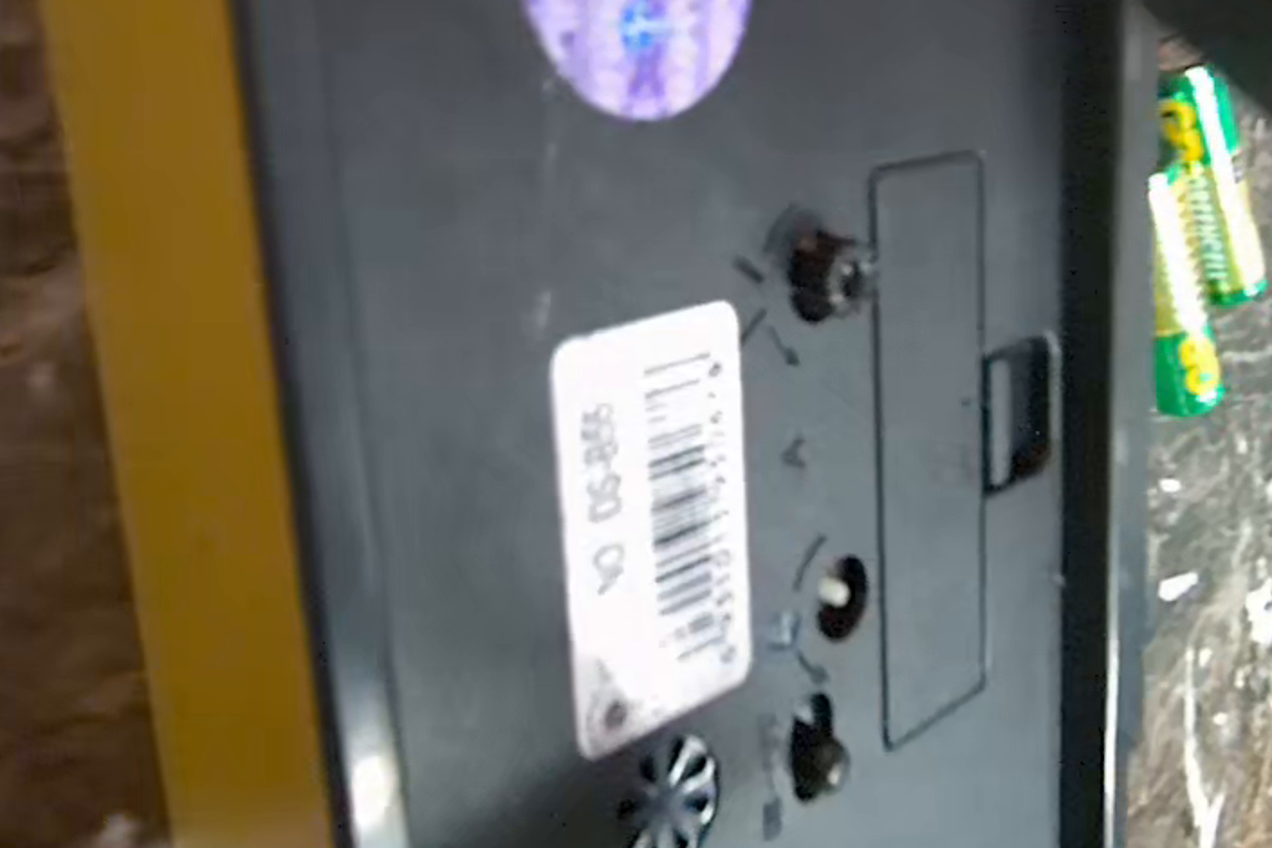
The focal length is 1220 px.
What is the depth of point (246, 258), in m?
0.07
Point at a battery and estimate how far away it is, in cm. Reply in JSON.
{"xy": [1184, 332], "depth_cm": 21.1}
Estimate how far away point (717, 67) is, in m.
0.10
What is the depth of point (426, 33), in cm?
7.9
